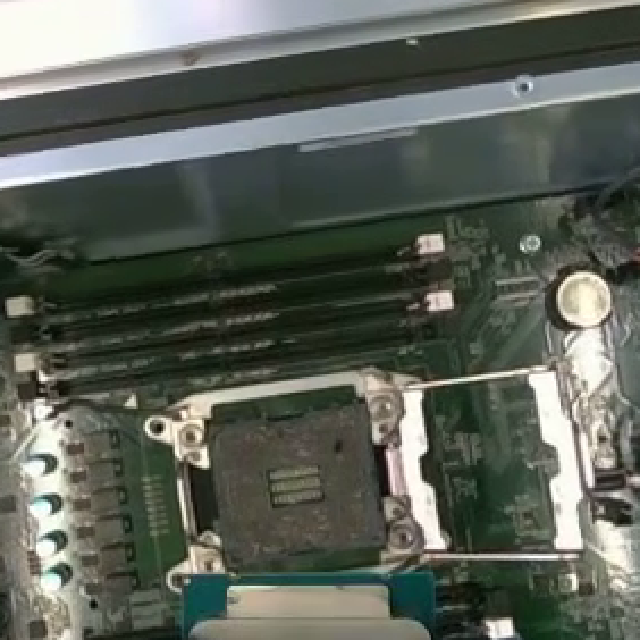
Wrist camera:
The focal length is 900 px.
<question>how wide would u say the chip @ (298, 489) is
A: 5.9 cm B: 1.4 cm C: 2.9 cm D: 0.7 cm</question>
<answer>A: 5.9 cm</answer>
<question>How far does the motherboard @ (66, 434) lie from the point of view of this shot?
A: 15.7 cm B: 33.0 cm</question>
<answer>B: 33.0 cm</answer>
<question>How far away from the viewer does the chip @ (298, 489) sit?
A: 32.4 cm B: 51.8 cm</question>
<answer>A: 32.4 cm</answer>
